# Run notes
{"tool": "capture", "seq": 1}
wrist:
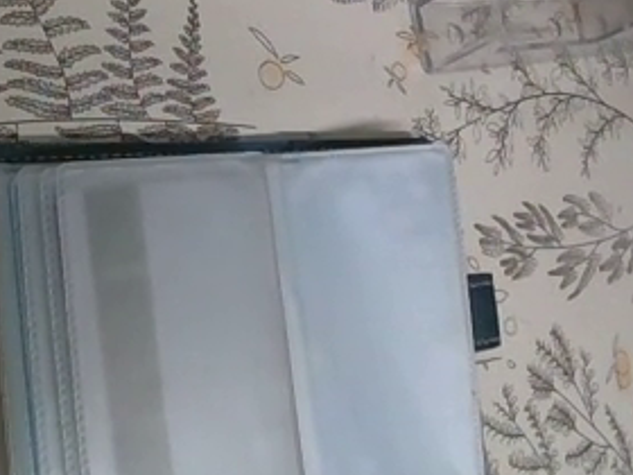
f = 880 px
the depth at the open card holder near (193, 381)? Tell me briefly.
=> Approximately 19.1 cm.
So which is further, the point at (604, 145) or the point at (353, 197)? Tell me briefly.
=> The point at (604, 145) is further.
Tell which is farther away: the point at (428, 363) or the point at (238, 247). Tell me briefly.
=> The point at (428, 363) is more distant.
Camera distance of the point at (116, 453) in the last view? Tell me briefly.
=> Approximately 17.7 cm.
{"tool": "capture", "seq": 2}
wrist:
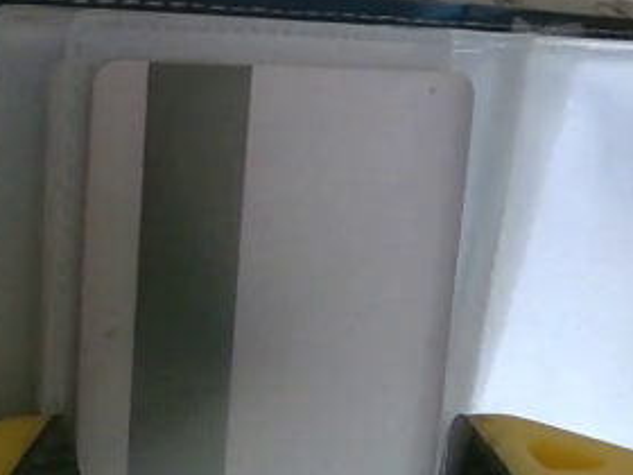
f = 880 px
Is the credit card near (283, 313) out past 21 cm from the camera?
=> No
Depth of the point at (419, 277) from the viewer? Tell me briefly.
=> 11.2 cm from the camera.
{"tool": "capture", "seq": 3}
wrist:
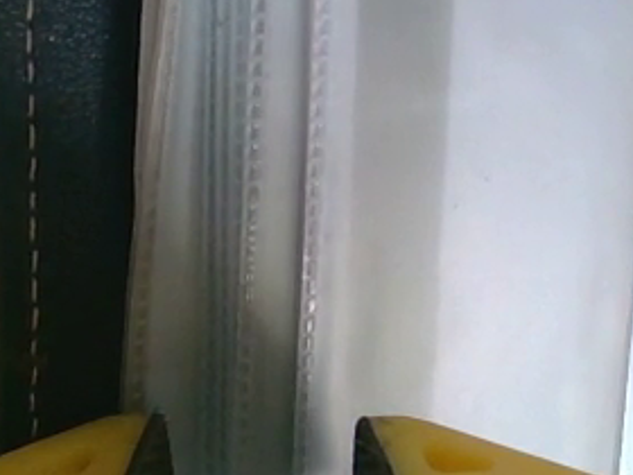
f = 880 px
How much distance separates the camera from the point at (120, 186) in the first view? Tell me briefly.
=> It's roughly 18.1 cm from the lens.
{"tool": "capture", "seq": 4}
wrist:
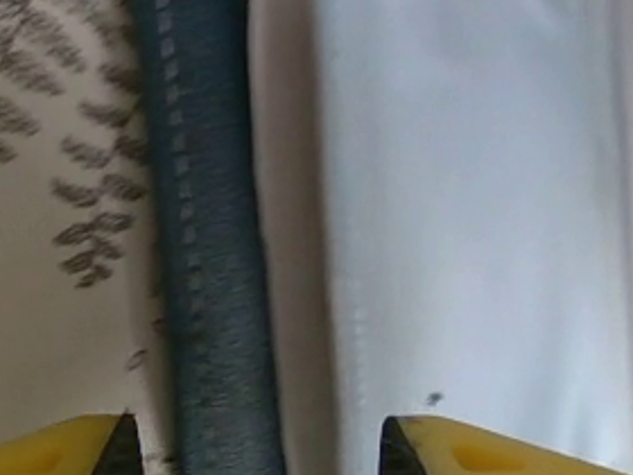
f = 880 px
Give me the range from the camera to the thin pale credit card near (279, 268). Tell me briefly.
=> Roughly 11.9 cm.
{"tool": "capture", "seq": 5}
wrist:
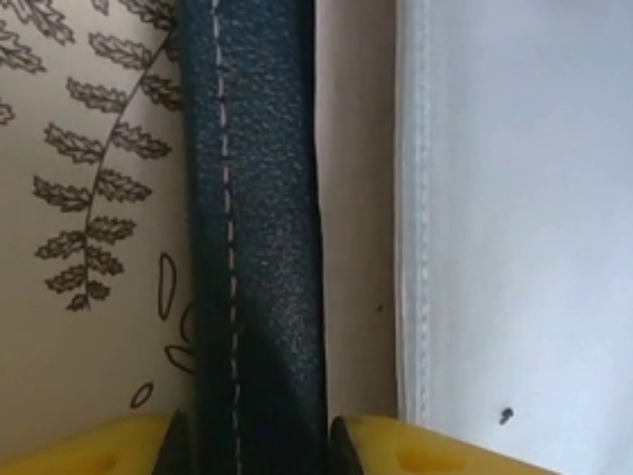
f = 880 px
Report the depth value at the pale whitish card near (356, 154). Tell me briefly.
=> Roughly 9.7 cm.
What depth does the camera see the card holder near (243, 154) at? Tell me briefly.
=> Estimated at 9.1 cm.
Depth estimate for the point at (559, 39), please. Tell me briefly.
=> Roughly 10.3 cm.
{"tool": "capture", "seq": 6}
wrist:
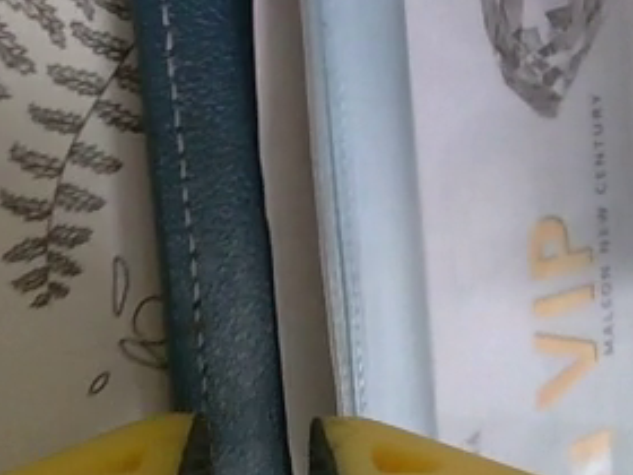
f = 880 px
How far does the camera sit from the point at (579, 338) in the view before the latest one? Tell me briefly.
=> That's 11.3 cm.
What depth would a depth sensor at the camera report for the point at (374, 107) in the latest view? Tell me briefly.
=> The camera is 10.7 cm from the point at (374, 107) in the latest view.
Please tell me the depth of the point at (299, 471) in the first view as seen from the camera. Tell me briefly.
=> Close to 21.0 cm.
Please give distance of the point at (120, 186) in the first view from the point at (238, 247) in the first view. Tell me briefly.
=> Close to 3.3 cm.
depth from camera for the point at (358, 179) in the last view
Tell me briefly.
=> 10.7 cm from the camera.
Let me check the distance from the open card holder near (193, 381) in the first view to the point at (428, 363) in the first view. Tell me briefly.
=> Estimated: 7.4 cm.
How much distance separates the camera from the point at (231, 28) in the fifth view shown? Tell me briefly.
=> Roughly 8.7 cm from the viewpoint.
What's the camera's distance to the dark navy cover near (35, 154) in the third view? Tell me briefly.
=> The depth is 8.2 cm.
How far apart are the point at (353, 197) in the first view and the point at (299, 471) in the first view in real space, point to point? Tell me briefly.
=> I get 6.8 cm.
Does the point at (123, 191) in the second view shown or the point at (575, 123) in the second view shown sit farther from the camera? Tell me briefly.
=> The point at (575, 123) in the second view shown, I'd say.
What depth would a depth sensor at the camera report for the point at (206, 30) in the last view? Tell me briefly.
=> Close to 10.1 cm.
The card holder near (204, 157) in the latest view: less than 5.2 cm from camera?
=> No
